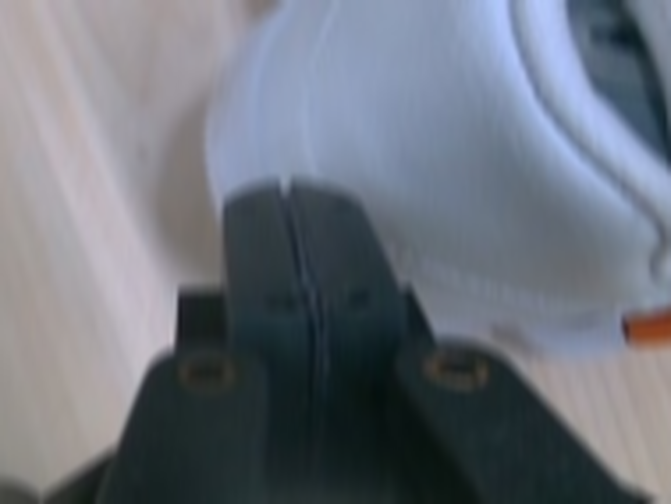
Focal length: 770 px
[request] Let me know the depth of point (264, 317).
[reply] Measured from the camera, point (264, 317) is 0.081 metres away.
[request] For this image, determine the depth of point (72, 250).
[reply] Point (72, 250) lies at roughly 0.186 metres from the camera.
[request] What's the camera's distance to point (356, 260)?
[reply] As far as I can tell, point (356, 260) is 0.091 metres from the camera.
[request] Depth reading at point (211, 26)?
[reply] As far as I can tell, point (211, 26) is 0.200 metres from the camera.
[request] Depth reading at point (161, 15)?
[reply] Point (161, 15) lies at roughly 0.195 metres from the camera.
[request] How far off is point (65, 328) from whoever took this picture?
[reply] The depth of point (65, 328) is 0.185 metres.
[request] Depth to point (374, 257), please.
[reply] The z-distance from the camera to point (374, 257) is 0.092 metres.
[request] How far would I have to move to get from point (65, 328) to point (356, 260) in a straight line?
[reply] distance from point (65, 328) to point (356, 260) is roughly 0.118 metres
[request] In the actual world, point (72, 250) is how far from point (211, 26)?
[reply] distance from point (72, 250) to point (211, 26) is roughly 0.069 metres
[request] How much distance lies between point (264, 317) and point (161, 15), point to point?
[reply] The estimated distance from point (161, 15) to point (264, 317) is 0.139 metres.
